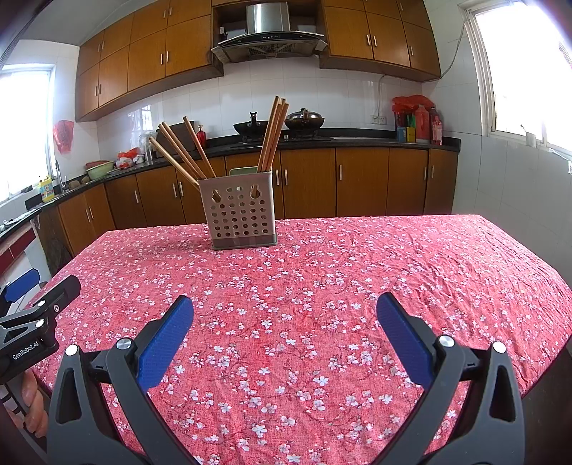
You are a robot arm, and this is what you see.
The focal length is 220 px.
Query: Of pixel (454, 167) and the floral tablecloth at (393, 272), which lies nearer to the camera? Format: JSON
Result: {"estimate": "floral tablecloth at (393, 272)"}
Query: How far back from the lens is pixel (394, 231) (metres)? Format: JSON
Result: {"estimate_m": 0.440}
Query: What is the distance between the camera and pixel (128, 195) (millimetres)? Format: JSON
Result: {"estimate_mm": 1418}
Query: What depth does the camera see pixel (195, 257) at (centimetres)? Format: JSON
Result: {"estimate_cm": 38.9}
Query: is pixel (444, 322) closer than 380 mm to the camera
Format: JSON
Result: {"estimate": true}
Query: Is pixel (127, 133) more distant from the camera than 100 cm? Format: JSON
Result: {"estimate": true}
